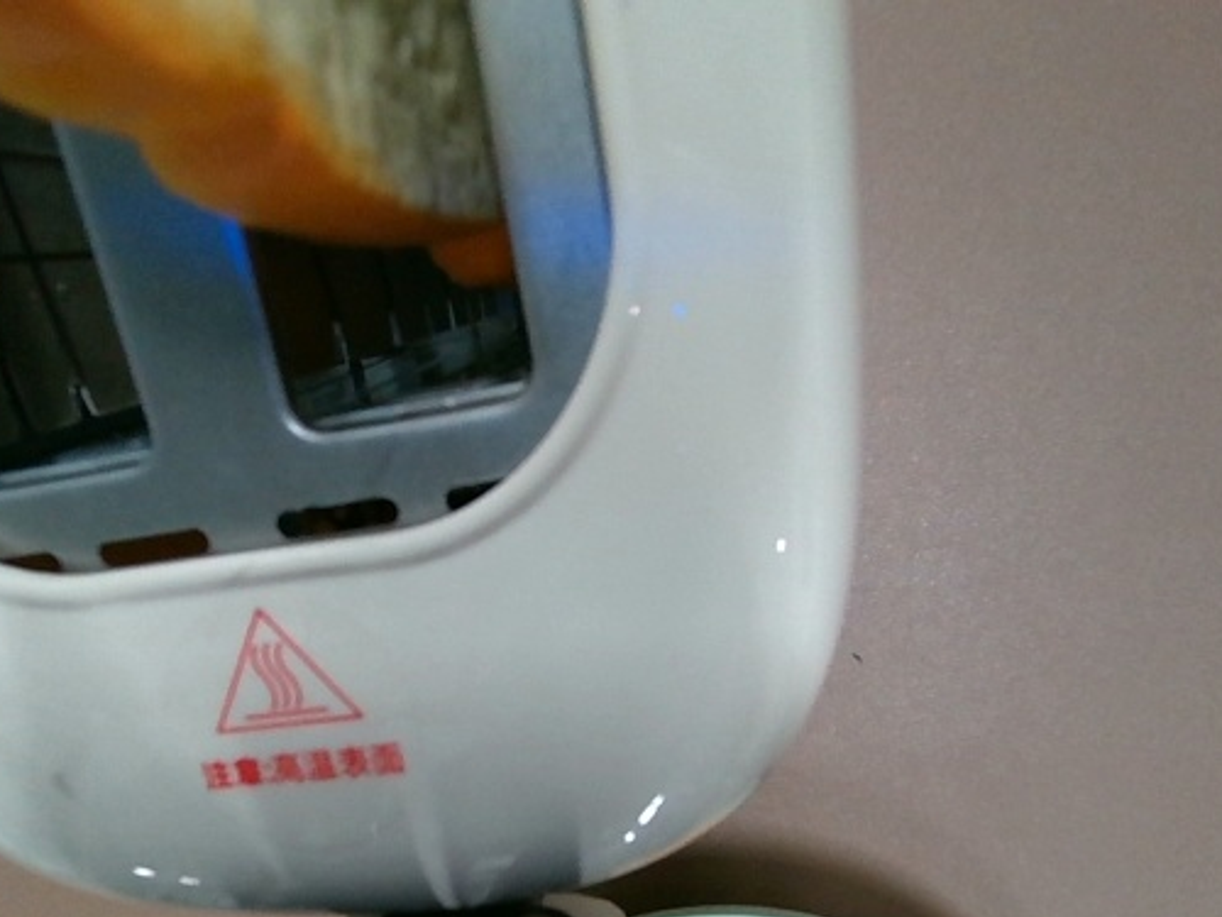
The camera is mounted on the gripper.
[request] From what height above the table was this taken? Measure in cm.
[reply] It's 25.5 cm up.
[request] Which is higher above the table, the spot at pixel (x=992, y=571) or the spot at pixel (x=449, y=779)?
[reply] It's the spot at pixel (x=449, y=779).
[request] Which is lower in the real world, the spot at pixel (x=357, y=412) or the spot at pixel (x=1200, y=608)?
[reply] The spot at pixel (x=1200, y=608) is lower.
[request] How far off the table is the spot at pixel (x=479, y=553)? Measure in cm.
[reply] It's 16.8 cm up.
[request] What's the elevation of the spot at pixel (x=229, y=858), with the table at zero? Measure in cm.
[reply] Its height is 16.6 cm.
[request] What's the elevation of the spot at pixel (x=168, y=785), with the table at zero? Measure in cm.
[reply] It's 16.7 cm up.
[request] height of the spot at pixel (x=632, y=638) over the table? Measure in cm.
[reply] It's 16.7 cm up.
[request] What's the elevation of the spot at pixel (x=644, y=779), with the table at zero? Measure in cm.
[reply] It's 16.5 cm up.
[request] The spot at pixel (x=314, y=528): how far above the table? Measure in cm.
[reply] It's 16.3 cm up.
